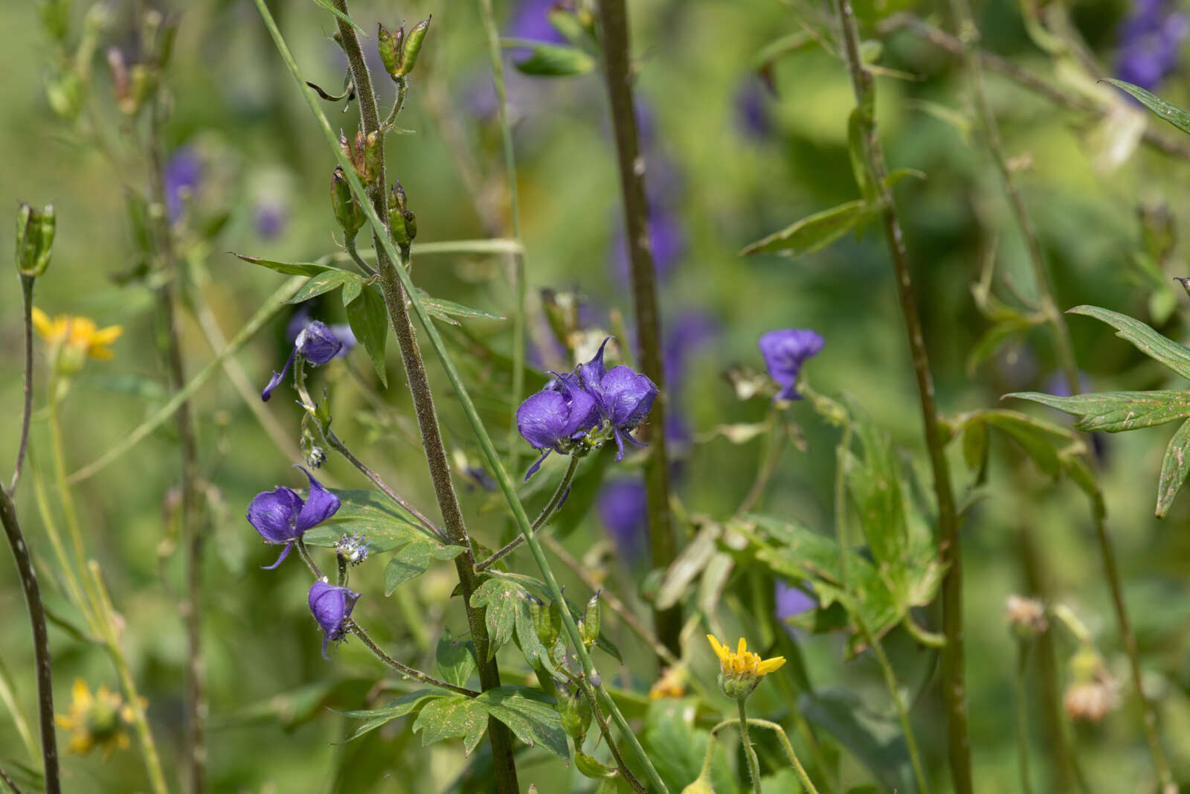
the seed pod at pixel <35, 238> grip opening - 0.9 centimetres
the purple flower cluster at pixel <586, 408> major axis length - 3.1 centimetres
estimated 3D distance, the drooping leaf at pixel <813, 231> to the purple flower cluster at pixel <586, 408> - 9.7 centimetres
